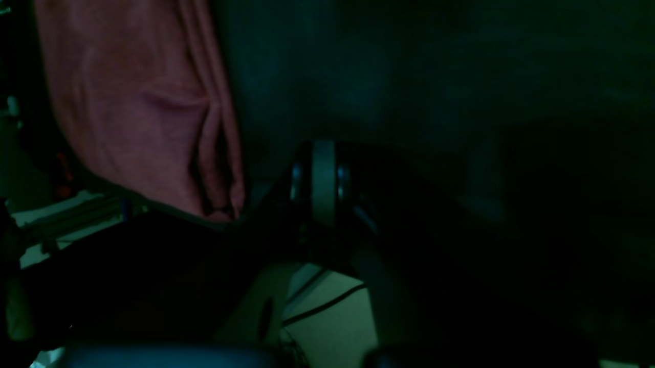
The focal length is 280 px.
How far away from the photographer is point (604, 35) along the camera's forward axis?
64 mm

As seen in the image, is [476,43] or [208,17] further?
[208,17]

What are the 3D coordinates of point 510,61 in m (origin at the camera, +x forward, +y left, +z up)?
(0.076, -0.050, 0.034)

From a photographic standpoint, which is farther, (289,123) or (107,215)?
(107,215)

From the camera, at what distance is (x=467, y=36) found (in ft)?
0.26

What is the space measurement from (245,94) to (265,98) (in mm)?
15

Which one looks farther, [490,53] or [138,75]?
[138,75]

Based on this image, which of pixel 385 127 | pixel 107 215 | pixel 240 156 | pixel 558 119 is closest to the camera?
pixel 558 119

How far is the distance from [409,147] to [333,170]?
1.25 inches

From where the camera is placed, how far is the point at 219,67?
0.473ft

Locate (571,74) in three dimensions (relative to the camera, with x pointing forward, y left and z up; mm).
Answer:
(70, -61, 28)

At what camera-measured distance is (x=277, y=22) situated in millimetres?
116

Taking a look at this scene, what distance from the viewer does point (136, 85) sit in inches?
7.60

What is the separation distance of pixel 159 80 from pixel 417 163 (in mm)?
169

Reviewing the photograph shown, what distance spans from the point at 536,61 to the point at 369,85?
49mm

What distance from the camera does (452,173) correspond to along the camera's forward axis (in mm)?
96

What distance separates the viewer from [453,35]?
8.2cm

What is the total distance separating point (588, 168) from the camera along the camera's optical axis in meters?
0.07

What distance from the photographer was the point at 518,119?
0.08m

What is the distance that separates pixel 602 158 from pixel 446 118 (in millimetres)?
40

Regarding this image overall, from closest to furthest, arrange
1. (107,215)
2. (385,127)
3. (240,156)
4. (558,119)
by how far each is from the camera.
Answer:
1. (558,119)
2. (385,127)
3. (240,156)
4. (107,215)

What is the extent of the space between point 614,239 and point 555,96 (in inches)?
1.69

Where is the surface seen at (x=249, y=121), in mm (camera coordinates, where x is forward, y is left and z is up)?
(148, 42, 33)
